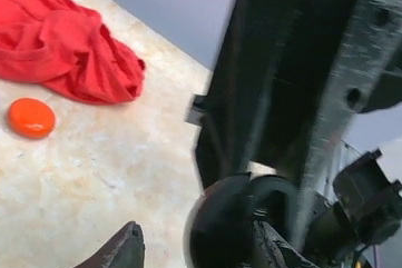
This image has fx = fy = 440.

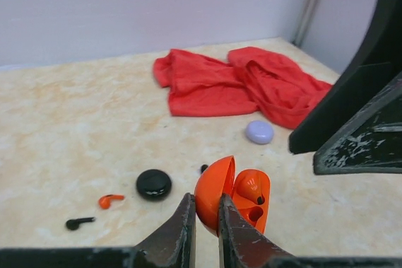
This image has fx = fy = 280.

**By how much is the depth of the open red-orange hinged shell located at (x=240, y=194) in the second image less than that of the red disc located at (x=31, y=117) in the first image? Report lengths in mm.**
300 millimetres

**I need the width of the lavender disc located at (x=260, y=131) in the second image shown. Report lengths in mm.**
50 millimetres

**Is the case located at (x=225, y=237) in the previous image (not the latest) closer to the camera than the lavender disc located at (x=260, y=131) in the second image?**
Yes

